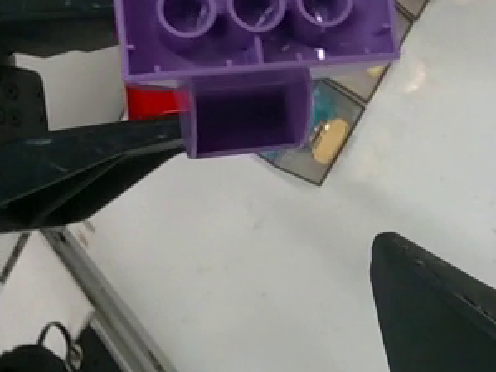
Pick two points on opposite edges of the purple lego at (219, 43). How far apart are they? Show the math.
True size ≈ 6.2 cm
Edge pixels: (121, 53), (392, 28)
Size in pixels = sqrt((392 - 121)^2 + (53 - 28)^2) = 272 px
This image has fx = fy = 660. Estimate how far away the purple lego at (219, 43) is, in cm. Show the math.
Depth = focal length * true size / size in pixels = 660 * 6.2 / 272 = 15.0 cm
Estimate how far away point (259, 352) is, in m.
0.561
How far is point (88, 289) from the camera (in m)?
0.754
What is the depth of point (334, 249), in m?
0.536
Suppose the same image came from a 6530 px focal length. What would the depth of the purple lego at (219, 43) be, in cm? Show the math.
Depth = focal length * true size / size in pixels = 6530 * 6.2 / 272 = 148.8 cm
